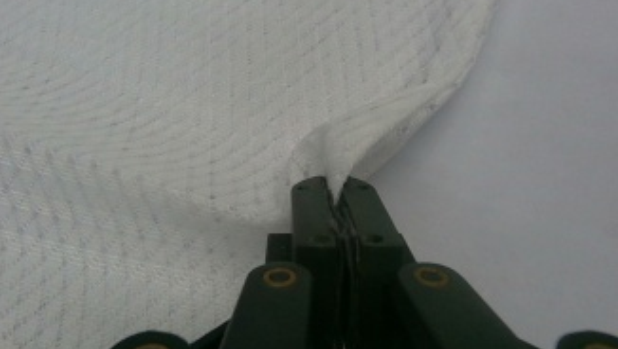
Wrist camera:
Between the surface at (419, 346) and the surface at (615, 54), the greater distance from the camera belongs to the surface at (615, 54).
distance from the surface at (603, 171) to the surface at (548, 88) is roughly 4 centimetres
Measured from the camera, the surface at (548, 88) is 16 centimetres away.
